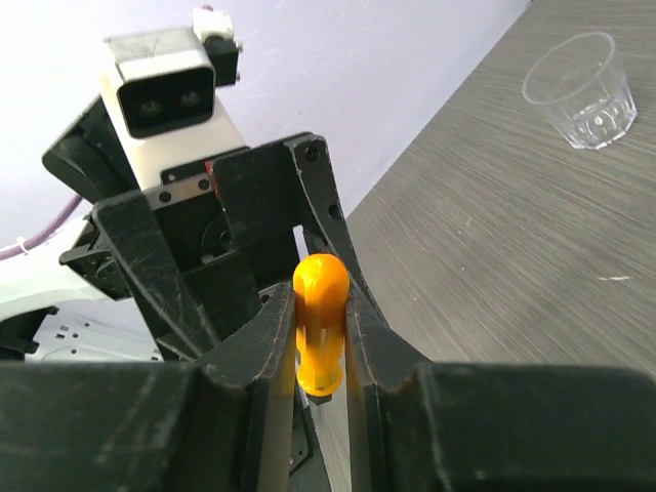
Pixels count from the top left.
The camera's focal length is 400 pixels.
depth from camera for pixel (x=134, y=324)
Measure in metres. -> 0.778 meters
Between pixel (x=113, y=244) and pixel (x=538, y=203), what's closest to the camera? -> pixel (x=113, y=244)
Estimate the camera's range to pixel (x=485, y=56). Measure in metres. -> 0.649 meters
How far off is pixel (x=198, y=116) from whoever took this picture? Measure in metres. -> 0.196 meters
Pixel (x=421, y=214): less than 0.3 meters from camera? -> no
